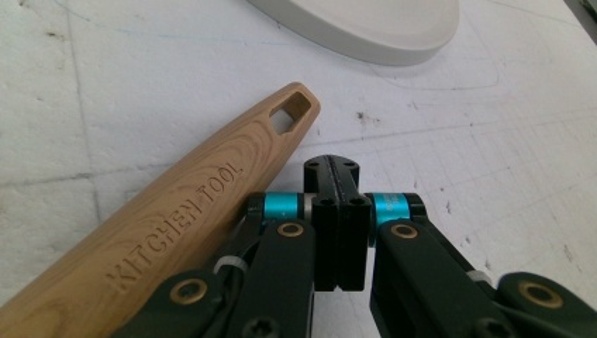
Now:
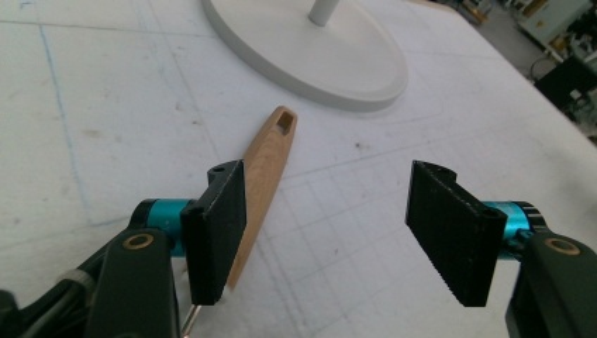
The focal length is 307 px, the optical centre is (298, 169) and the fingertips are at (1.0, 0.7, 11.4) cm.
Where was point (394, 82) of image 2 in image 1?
[437, 27]
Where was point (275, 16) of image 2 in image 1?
out of view
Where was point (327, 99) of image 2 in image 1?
[327, 36]
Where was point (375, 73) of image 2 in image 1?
[409, 10]
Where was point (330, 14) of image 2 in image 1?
out of view
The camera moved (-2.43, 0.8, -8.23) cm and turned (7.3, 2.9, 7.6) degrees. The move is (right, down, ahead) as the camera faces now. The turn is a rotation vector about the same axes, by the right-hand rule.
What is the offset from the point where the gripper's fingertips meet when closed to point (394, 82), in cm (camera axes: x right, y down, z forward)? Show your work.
In image 1: (437, 27)
Lens distortion: small
Corrected for the turn = (437, 27) rotated by (-7.3, -2.9, -7.6) degrees = (396, 60)
Parallax in y = 60 − 82 = -22 px
Pixels from centre = 60 − 169 = -109 px
Depth = (focal length × move down − pixels from centre × move ahead) / parallax = (307 × 0.8 − (-109) × (-8.23)) / (-22) = (245.6 − 897.07) / (-22) = -651.47 / (-22) = 29.6 cm
Right of the camera = (x − centre x) × depth / focal length = (394 − 298) × 29.6 / 307 = 9.3 cm
Down from the camera = (y − centre y) × depth / focal length = (82 − 169) × 29.6 / 307 = -8.4 cm
Offset = (right, down, depth) − fingertips = (9.3, -8.4, 29.6) − (1.0, 0.7, 11.4) = (8.3, -9.1, 18.2) cm
Between the fingers? no
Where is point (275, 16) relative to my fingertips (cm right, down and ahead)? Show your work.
In image 1: out of view, so can't triangulate
Estimated depth ≈ 26.1 cm
Right of the camera = (x − centre x) × depth / focal length = (275 − 298) × 26.1 / 307 = -2.0 cm
Down from the camera = (y − centre y) × depth / focal length = (16 − 169) × 26.1 / 307 = -13.0 cm
Offset = (right, down, depth) − fingertips = (-2.0, -13.0, 26.1) − (1.0, 0.7, 11.4) = (-3.0, -13.7, 14.7) cm
Between the fingers? no
